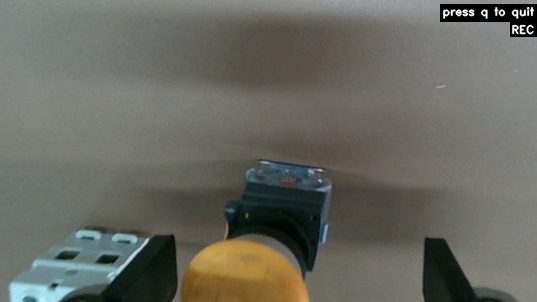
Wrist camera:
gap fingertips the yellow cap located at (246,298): 5 cm
